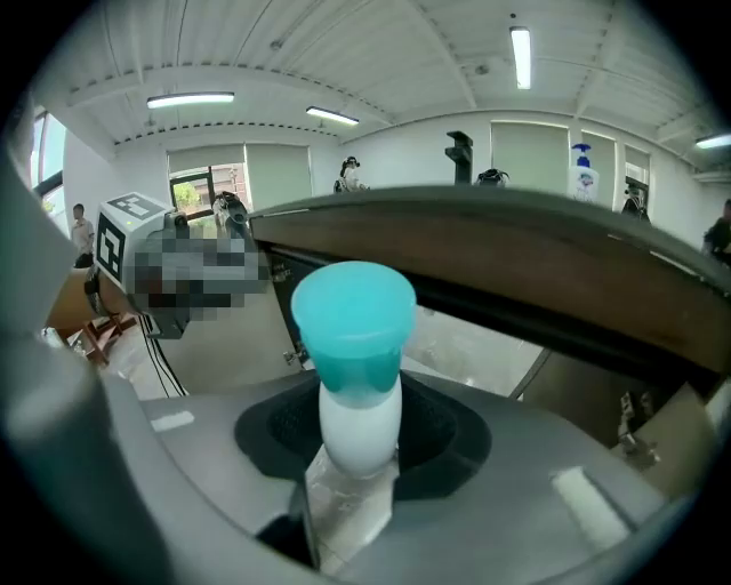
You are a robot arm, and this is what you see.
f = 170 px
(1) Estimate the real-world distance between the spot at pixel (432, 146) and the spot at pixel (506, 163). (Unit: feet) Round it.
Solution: 5 feet.
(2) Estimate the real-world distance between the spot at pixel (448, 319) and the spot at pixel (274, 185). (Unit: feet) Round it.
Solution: 16 feet.
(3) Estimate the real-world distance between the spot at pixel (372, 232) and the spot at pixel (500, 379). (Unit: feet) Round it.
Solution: 3 feet.
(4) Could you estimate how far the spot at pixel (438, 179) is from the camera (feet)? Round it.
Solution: 11 feet.
